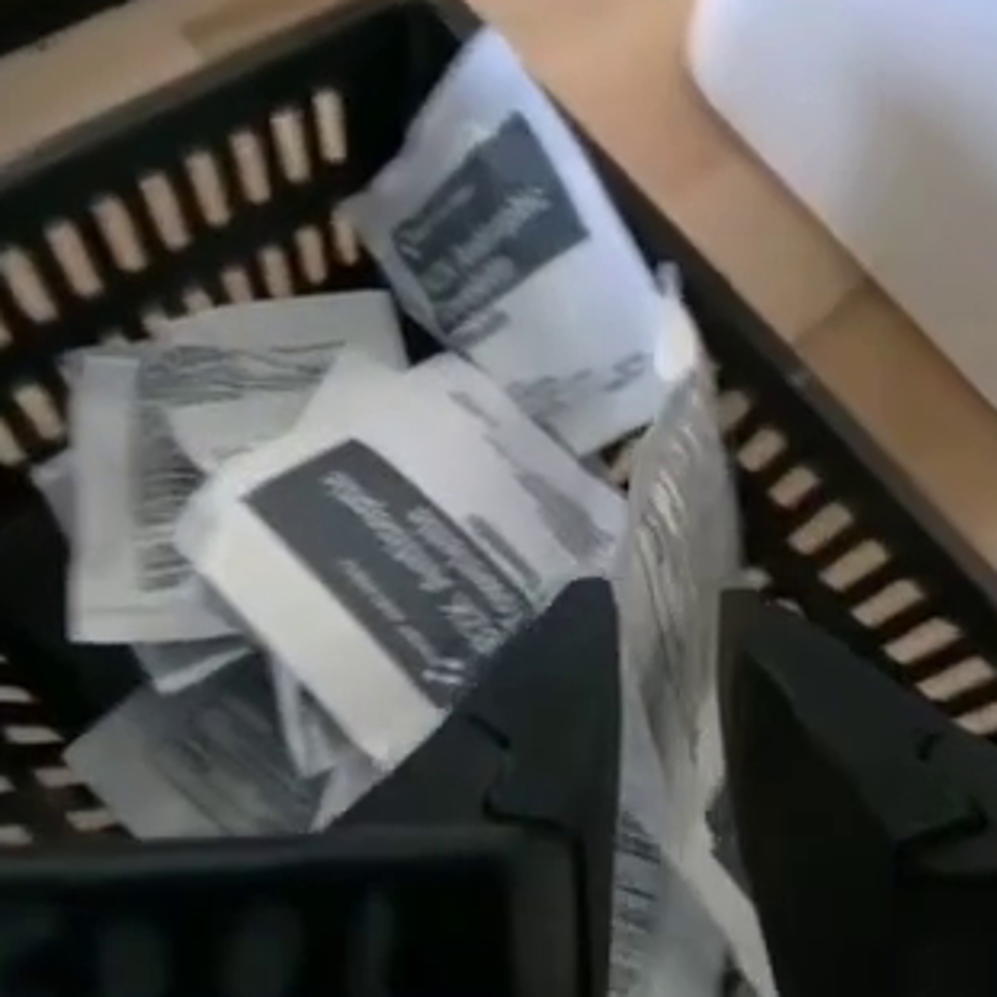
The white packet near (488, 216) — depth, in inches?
I'd say 5.9 in.

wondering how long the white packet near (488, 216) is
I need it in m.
0.055 m.

